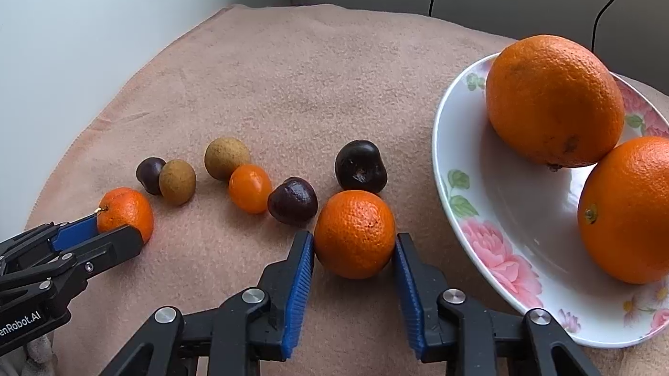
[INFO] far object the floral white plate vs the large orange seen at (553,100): the floral white plate
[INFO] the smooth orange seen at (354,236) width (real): 3.1 centimetres
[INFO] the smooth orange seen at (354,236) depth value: 10.4 centimetres
